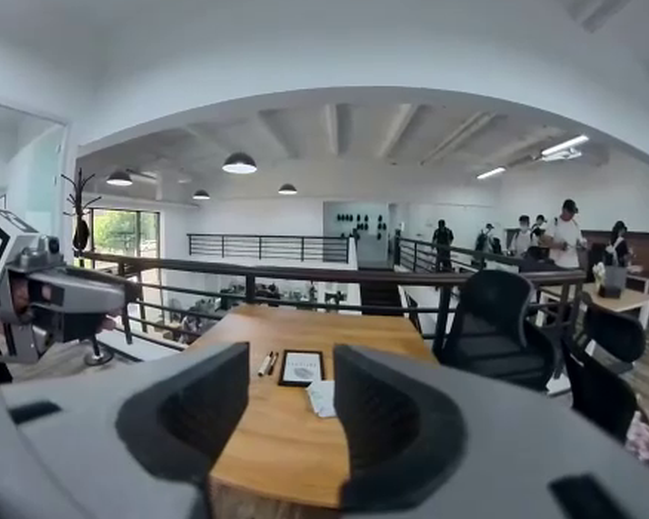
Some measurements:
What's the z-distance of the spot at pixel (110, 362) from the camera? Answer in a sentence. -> It's roughly 1.46 meters from the lens.
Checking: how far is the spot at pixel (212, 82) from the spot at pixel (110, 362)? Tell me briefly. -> About 2.63 meters apart.
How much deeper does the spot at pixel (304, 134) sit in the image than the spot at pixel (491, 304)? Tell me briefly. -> Around 4.35 meters deeper.
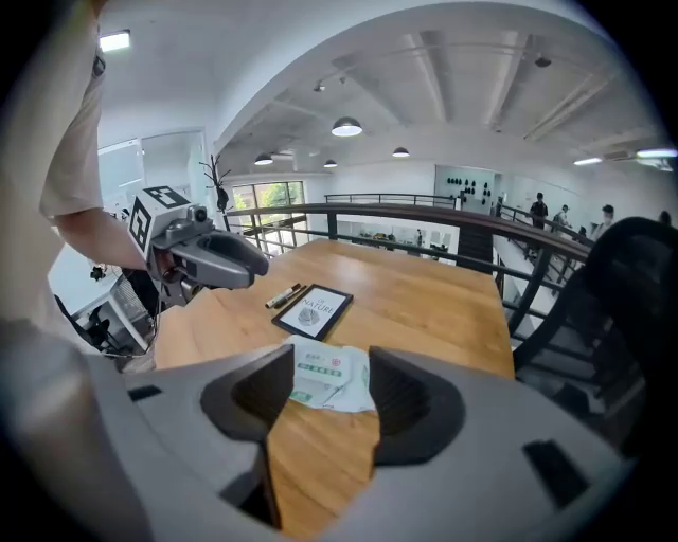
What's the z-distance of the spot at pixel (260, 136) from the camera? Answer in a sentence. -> It's roughly 3.81 meters from the lens.
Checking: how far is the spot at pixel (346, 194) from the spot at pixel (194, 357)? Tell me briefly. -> About 7.59 meters apart.
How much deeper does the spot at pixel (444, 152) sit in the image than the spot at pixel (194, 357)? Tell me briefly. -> Around 3.85 meters deeper.
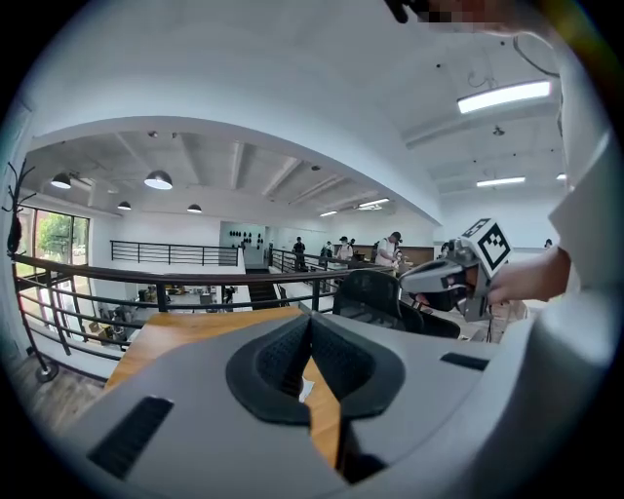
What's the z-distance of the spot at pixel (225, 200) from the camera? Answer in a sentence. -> It's roughly 5.74 meters from the lens.
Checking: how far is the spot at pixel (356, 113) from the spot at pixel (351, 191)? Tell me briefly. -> About 4.01 meters apart.
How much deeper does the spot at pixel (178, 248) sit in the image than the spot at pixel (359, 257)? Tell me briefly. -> Around 1.47 meters deeper.
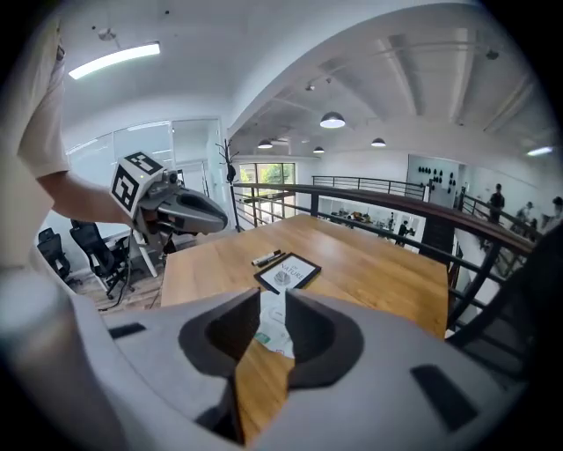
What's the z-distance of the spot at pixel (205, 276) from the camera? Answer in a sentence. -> It's roughly 0.48 meters from the lens.
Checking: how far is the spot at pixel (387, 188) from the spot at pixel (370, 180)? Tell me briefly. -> About 0.85 meters apart.
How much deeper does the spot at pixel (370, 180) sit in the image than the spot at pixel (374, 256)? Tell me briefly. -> Around 4.67 meters deeper.
